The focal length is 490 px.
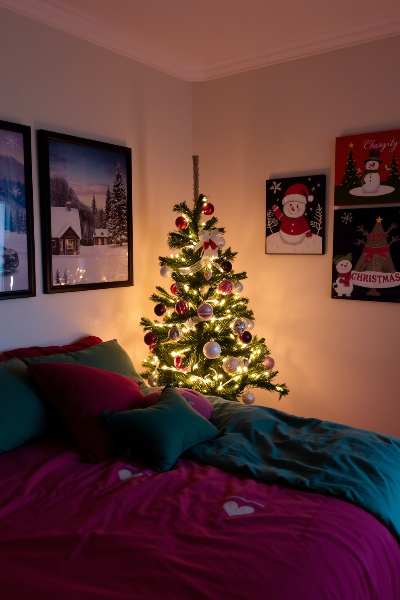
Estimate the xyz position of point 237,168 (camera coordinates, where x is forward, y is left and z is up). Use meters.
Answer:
(3.52, -0.27, 0.94)

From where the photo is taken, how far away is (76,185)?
2.92 m

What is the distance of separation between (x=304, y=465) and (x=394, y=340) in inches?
58.1

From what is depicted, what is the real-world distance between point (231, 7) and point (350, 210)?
1346 mm

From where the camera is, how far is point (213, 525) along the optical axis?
1.47m

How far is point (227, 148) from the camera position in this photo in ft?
11.6

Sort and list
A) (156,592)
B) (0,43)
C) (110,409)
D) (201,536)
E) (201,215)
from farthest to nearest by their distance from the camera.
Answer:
(201,215), (0,43), (110,409), (201,536), (156,592)

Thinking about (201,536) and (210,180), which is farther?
(210,180)

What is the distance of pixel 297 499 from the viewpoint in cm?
160

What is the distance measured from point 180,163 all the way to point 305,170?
37.5 inches

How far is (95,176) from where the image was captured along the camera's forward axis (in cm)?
303

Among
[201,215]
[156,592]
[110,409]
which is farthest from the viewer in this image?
[201,215]

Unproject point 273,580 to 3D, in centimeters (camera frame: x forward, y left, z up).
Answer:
(121, -18, -69)

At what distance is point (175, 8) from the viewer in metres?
2.72

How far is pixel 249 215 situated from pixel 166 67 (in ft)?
3.86

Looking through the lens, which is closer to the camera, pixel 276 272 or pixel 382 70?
pixel 382 70

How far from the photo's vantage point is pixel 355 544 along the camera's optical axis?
4.57 ft

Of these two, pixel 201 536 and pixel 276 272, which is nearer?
pixel 201 536

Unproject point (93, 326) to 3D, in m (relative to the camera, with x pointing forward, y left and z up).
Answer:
(3.12, 0.68, -0.16)

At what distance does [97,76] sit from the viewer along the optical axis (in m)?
2.99

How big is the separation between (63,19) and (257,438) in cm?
247

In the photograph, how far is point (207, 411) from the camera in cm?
228

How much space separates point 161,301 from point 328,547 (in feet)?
6.49
